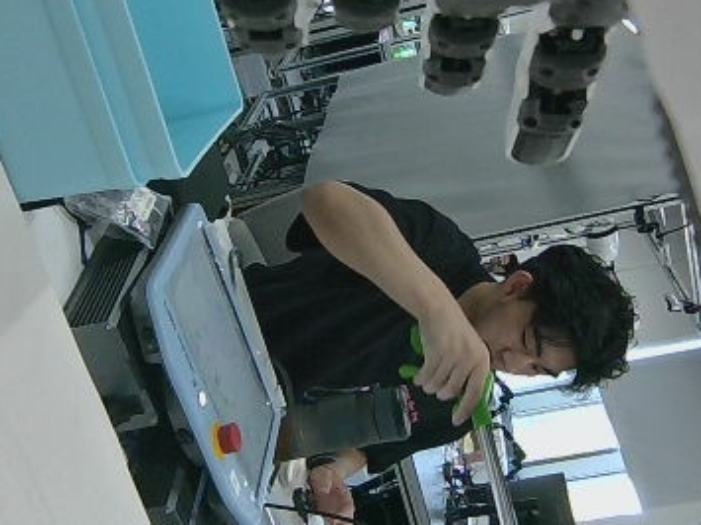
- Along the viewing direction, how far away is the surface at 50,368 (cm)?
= 64.0
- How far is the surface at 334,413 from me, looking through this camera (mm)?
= 1244
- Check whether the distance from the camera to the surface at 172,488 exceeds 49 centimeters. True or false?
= True
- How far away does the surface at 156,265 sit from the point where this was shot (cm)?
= 85.3
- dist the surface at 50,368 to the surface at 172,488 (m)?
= 0.255
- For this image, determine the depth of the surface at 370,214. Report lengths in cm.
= 130.0
